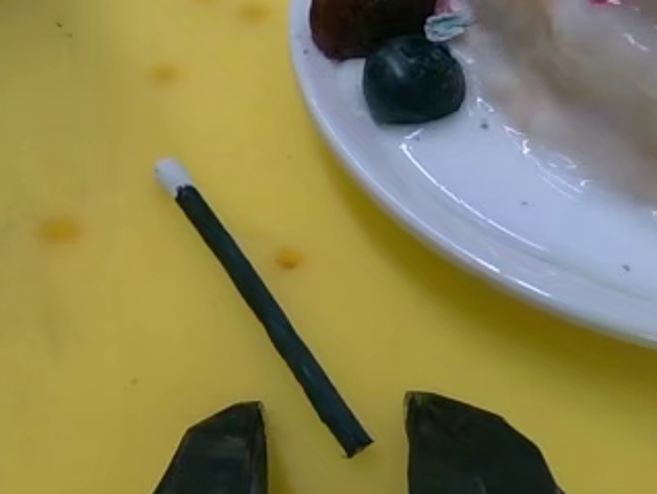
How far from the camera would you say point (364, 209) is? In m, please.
about 0.132 m
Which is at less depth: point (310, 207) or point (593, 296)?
point (593, 296)
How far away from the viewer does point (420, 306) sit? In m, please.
about 0.121 m
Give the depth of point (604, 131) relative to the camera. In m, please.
about 0.114 m
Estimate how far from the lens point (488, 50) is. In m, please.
about 0.124 m
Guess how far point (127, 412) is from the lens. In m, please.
about 0.108 m
